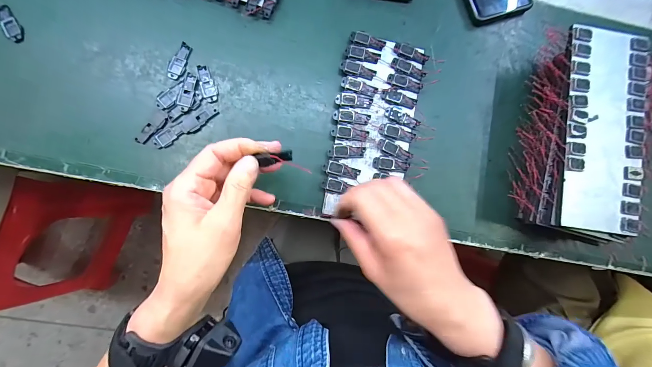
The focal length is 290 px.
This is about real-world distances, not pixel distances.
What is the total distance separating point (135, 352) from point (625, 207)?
0.442 m

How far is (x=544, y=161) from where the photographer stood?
0.965 feet

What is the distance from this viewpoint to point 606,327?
0.474 meters

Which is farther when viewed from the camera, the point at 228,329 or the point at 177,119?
the point at 177,119

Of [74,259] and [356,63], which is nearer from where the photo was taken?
[356,63]

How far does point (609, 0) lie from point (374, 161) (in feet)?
1.236

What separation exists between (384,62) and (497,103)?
0.141 meters

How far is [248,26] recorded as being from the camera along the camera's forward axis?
0.315 metres

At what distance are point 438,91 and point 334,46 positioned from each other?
128mm

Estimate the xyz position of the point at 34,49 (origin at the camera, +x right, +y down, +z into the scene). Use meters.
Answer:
(-0.293, -0.135, 0.291)

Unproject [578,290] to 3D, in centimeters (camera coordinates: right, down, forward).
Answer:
(46.1, 19.6, 52.8)

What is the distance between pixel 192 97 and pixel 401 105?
22.2 cm

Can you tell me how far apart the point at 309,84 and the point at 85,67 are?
0.227 metres

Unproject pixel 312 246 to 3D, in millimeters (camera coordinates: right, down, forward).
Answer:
(-20, 99, 452)

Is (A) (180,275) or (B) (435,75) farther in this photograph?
(B) (435,75)

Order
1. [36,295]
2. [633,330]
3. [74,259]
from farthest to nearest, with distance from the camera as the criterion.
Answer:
[74,259] → [36,295] → [633,330]

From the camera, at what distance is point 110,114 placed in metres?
0.295

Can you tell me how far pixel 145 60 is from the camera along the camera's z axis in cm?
30.2

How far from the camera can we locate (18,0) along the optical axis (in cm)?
29.2

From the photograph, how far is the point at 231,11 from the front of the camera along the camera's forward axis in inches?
12.35

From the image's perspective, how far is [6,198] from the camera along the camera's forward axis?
53.4 centimetres

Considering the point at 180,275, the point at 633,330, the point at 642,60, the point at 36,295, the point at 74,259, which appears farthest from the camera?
the point at 74,259

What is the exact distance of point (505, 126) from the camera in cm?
33.2
